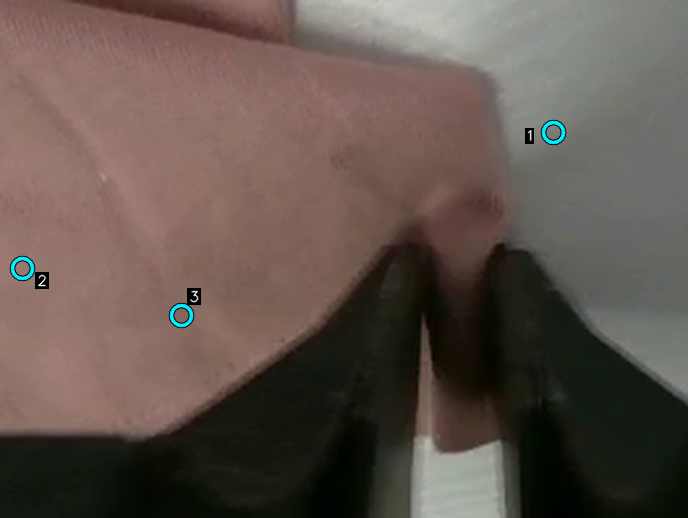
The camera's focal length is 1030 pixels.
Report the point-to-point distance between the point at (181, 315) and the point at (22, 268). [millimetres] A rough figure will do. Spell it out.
twenty-five millimetres
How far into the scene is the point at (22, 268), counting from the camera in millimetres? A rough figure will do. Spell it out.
one hundred sixty-two millimetres
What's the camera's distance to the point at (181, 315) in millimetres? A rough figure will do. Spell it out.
one hundred sixty-one millimetres
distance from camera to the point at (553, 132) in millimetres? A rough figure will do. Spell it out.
one hundred thirty-seven millimetres
